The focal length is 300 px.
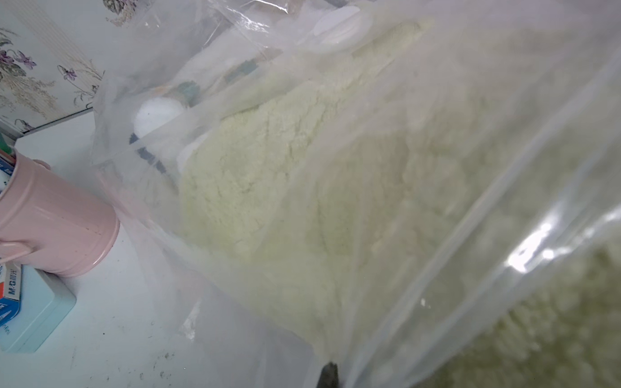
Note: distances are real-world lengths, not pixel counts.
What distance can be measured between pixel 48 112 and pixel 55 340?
0.394m

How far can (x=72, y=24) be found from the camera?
0.474 m

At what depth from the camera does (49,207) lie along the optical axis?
32.2 centimetres

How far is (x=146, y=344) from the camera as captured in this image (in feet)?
1.005

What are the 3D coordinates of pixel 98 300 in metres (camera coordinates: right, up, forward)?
(-0.225, -0.108, 0.348)

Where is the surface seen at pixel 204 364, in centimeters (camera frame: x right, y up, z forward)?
(-9.4, -14.5, 27.9)

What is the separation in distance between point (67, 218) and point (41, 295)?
8.1cm

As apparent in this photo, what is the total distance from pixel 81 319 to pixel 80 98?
0.373 m

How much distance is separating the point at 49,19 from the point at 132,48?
0.307 ft

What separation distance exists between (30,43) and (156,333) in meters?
0.445

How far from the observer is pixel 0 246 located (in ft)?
0.992

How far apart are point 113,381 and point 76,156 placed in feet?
1.060

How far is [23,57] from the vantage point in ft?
1.639

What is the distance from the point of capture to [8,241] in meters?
0.306

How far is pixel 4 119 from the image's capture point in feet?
1.862

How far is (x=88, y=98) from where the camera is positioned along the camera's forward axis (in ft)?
1.835

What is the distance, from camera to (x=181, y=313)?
0.311 m

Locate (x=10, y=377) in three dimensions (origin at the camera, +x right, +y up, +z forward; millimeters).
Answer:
(-301, -175, 335)
